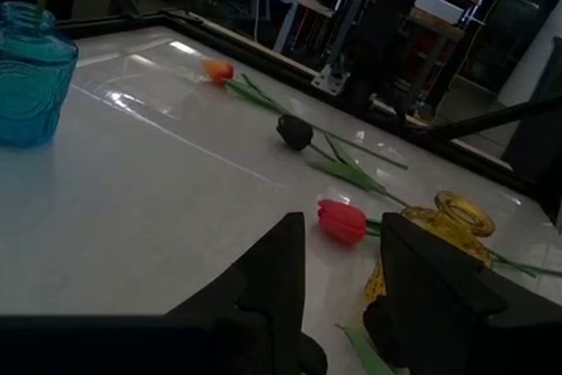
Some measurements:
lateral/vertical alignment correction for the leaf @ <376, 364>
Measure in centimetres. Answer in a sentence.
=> In its own frame, the gripper should go toward the leaf @ <376, 364> by 3.4 cm to the right and 15.8 cm down.
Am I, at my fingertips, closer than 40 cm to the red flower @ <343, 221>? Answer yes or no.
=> Yes
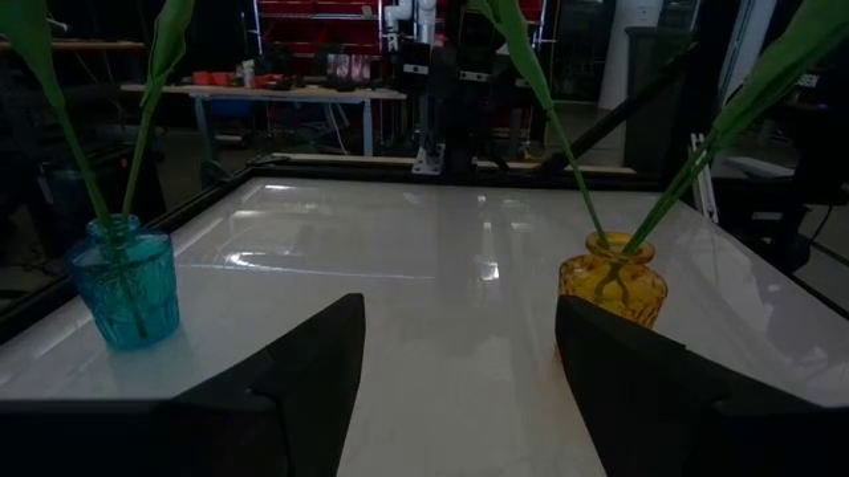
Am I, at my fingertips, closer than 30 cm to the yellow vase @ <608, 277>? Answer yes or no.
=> Yes
